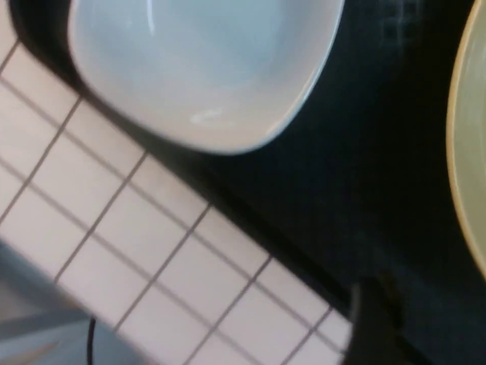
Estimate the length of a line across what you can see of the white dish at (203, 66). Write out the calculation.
True size ≈ 12.2 cm
Edge pixels: (81, 76), (317, 76)
Size in the image = 317 − 81 = 236 px
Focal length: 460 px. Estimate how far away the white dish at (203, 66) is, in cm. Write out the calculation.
Distance = focal length × true size ÷ size in the image = 460 × 12.2 ÷ 236 = 23.8 cm
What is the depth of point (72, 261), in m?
0.297
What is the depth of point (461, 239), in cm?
26.7
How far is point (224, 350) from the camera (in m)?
0.303
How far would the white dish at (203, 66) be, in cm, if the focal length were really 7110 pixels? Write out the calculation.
Distance = focal length × true size ÷ size in the image = 7110 × 12.2 ÷ 236 = 367.6 cm
